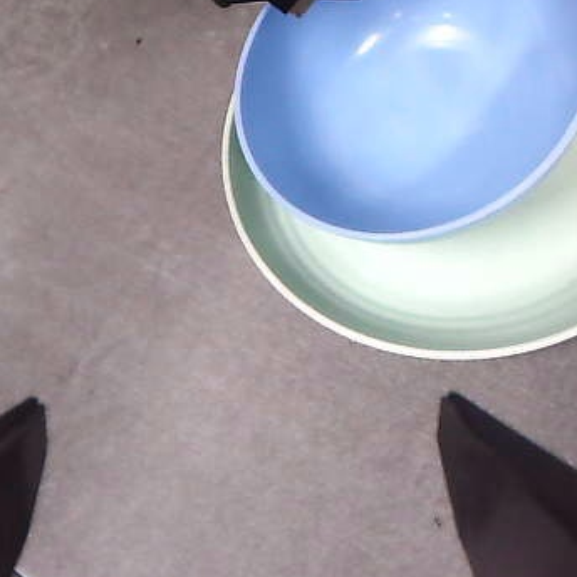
aligned with the untouched blue bowl located at (401, 111) within 3 centimetres? (Y/N) N
What's the sideways correction so the jaws line up with the green plate located at (535, 275)? Give it in centimetres. Round it. Spell it out. twelve centimetres right
Tell me whether the jaws would still fall short of the green plate located at (535, 275) once pushed 23 centimetres along their axis. (Y/N) N
Tell me the distance from the viewpoint to the untouched blue bowl located at (401, 111). Give it in centimetres. Round it. Spell it out. thirty-four centimetres
